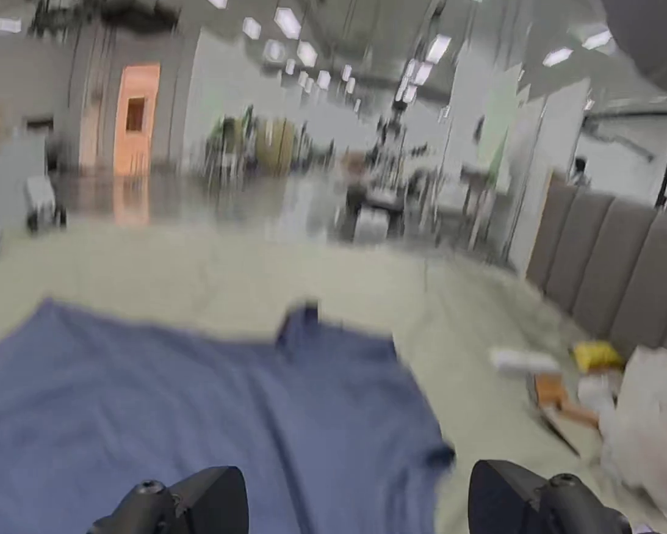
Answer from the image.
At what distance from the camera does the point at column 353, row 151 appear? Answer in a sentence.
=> In this image, the depth of the point at column 353, row 151 is roughly 694.8 centimeters.
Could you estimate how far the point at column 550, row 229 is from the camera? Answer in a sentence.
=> The scene depth at the point at column 550, row 229 is 92.3 centimeters.
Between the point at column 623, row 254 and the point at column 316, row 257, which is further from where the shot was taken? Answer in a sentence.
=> Checking the point at column 316, row 257 against the point at column 623, row 254, the farther from the camera turns out to be the point at column 316, row 257.
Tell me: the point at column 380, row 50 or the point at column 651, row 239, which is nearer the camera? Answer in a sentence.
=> Between the point at column 651, row 239 and the point at column 380, row 50, the nearer to the camera turns out to be the point at column 651, row 239.
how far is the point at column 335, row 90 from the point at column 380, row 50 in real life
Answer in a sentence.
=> Between the point at column 380, row 50 and the point at column 335, row 90, the distance is 131.7 centimeters.
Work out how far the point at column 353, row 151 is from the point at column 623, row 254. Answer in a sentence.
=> The 3D distance between the point at column 353, row 151 and the point at column 623, row 254 comes to 678.4 centimeters.
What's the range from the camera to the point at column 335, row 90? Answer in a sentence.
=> The camera sees the point at column 335, row 90 at a depth of 674.2 centimeters.
